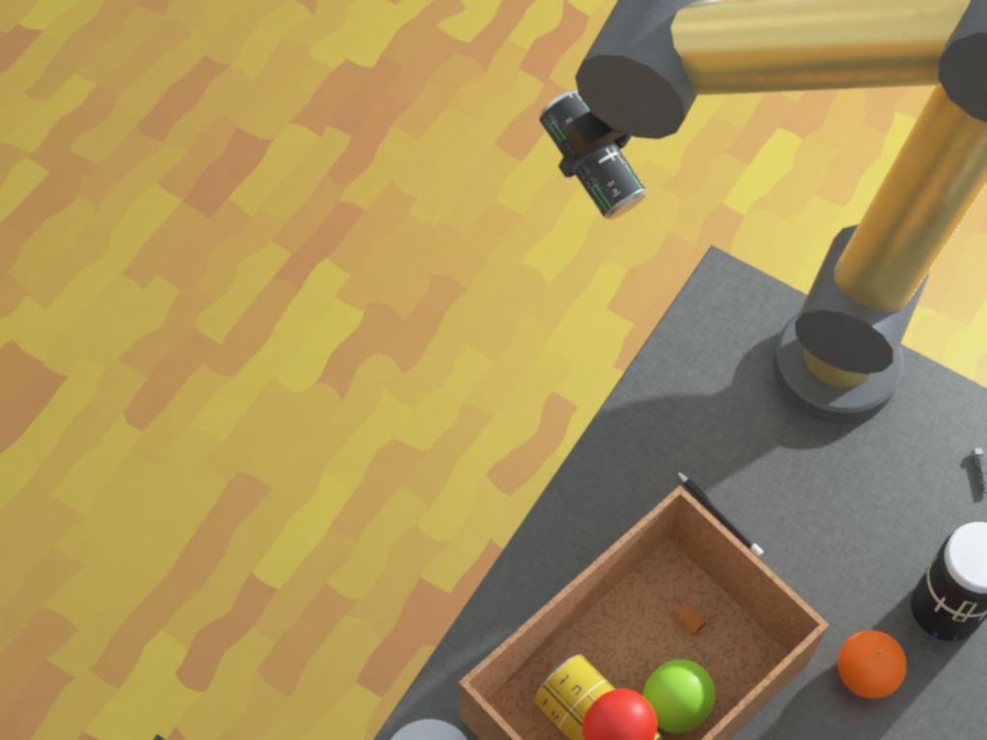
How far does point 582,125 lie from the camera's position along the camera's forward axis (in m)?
1.606

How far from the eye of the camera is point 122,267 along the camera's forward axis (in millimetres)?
2745

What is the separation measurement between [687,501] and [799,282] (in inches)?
46.00

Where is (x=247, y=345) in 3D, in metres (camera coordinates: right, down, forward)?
(-0.400, -0.040, 2.676)

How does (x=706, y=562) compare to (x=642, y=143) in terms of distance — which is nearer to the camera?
(x=706, y=562)

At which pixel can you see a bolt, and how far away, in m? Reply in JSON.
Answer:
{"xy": [980, 467], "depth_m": 1.786}

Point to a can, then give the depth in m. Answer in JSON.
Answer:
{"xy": [601, 164], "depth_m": 1.695}

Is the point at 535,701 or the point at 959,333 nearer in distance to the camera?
the point at 535,701

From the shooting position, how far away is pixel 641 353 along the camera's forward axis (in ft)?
6.113

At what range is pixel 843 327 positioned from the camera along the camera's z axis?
167.0cm

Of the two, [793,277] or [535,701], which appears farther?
[793,277]

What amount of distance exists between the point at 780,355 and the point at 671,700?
431mm

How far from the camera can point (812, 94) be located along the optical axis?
2.924 meters

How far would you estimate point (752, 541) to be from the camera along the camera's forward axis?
68.74 inches

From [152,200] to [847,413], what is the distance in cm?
144.1

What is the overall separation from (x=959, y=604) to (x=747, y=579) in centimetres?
20.6

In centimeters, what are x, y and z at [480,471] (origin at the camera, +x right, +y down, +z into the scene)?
(-2.0, 15.9, 257.1)

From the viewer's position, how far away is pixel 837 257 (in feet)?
5.586

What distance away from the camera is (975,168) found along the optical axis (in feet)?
4.663
